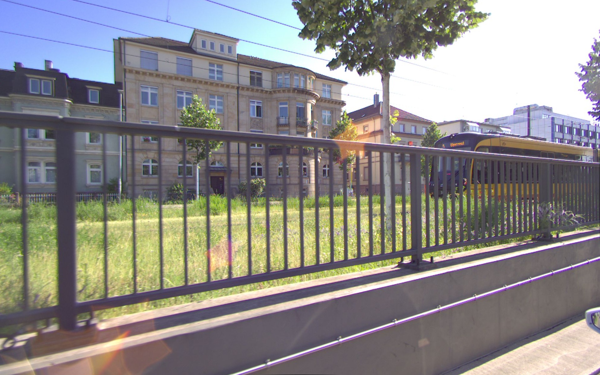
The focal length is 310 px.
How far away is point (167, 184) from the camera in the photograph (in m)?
31.1

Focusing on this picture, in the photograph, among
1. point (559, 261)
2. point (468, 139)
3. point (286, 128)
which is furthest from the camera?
point (286, 128)

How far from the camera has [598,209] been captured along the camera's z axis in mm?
5101

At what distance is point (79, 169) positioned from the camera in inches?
1179

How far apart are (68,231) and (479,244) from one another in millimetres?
6564

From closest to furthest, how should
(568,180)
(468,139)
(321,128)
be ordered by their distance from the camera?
1. (568,180)
2. (468,139)
3. (321,128)

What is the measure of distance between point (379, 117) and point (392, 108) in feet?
0.73

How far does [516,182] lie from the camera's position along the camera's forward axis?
3723 mm

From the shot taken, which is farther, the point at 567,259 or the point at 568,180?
the point at 568,180

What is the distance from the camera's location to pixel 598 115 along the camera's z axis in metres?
10.00

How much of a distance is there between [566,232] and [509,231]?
159 cm

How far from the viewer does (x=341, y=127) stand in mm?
21189

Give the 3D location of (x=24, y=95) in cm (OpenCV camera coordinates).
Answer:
(-2423, -793, 2683)

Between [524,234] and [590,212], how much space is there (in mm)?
1869

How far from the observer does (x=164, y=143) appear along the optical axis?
33.7 m

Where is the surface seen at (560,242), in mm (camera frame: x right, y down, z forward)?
(3116, 609, 3710)

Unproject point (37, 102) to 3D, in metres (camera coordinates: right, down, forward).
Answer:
(-23.55, -7.47, 27.42)

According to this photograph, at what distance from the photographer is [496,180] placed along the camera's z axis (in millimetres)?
3376

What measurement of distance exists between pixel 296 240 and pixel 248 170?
33907mm

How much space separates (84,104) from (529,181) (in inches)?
1434

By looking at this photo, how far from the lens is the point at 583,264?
3996mm

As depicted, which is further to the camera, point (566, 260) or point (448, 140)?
point (448, 140)

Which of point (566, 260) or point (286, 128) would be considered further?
point (286, 128)
